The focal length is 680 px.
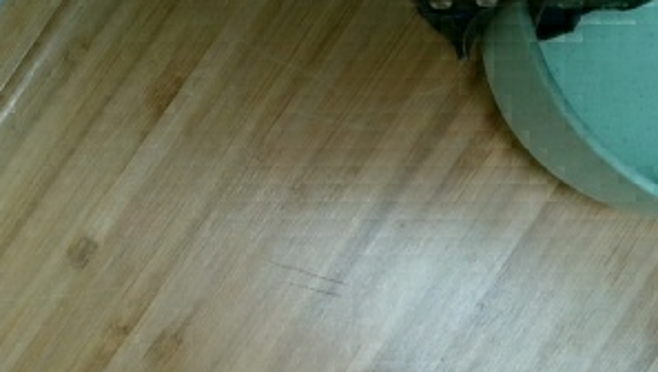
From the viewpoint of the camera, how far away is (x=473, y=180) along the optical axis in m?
0.20

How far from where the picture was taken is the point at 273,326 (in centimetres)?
20.6

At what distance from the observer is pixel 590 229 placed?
0.20m

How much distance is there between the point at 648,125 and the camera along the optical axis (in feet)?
0.62

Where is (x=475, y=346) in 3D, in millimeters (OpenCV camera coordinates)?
(43, 48, 202)

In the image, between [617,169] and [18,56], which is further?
[18,56]

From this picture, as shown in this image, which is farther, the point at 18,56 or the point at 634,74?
the point at 18,56

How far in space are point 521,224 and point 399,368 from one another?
0.06 m

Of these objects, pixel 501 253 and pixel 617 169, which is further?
pixel 501 253

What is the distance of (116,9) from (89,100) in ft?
0.10

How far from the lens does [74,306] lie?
0.21 metres

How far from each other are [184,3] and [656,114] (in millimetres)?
142

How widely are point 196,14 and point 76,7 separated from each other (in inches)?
1.44

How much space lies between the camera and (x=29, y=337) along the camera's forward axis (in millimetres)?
209

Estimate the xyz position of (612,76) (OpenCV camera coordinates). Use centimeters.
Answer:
(8.0, -3.1, 19.0)

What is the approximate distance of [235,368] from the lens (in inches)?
8.11

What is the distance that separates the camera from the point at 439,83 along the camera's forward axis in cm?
20.6

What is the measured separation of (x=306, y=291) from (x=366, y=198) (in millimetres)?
33

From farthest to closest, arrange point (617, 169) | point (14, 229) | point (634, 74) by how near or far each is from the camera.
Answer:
point (14, 229)
point (634, 74)
point (617, 169)

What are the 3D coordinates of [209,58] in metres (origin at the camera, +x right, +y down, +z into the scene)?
(-0.036, -0.039, 0.210)

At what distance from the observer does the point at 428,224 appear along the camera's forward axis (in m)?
0.20

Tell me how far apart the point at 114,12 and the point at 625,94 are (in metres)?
0.15

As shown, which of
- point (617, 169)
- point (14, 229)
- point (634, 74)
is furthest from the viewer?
point (14, 229)
